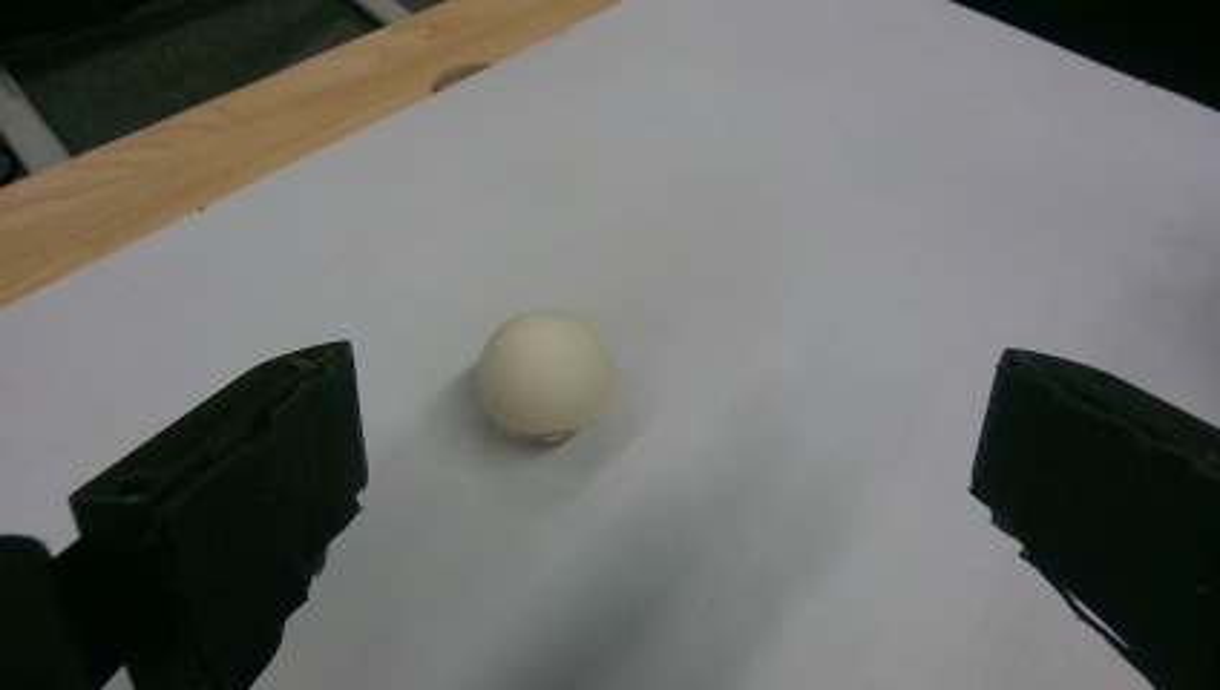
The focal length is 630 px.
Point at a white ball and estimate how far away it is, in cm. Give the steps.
Location: (545, 363)
Opposite edges: (543, 311), (543, 441)
Span in the image = 441 − 311 = 130 px
Real span ≈ 3.8 cm
Distance from the camera = focal length × real span ÷ span in the image = 630 × 3.8 ÷ 130 = 18.4 cm
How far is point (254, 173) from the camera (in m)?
0.29
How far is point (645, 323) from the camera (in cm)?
23.0
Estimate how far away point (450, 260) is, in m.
0.24
